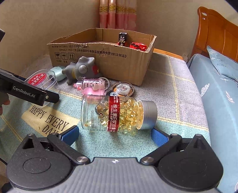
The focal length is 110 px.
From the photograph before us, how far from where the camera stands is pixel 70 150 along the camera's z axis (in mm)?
65

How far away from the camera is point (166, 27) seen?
38.47 inches

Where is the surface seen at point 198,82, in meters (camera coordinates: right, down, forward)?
(0.707, -0.167, 0.729)

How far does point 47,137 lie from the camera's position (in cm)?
7.8

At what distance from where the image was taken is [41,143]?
0.249 ft

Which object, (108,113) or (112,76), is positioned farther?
(112,76)

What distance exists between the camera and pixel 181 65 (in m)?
0.32

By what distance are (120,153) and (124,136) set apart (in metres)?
0.03

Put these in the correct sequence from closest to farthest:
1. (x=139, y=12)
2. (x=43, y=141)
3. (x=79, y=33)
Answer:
(x=43, y=141)
(x=79, y=33)
(x=139, y=12)

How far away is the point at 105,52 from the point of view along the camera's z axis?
0.631ft

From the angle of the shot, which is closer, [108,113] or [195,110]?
[108,113]

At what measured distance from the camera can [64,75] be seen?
230 millimetres

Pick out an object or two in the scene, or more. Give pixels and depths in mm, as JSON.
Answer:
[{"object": "tape dispenser", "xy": [123, 88], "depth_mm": 201}, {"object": "grey cap", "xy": [149, 115], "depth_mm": 128}]

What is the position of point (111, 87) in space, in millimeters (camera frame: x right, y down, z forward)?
(-6, -27, 212)

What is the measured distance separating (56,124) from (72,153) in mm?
114

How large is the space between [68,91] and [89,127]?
4.49 inches

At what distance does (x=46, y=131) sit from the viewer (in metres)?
0.14

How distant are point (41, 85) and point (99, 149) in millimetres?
145
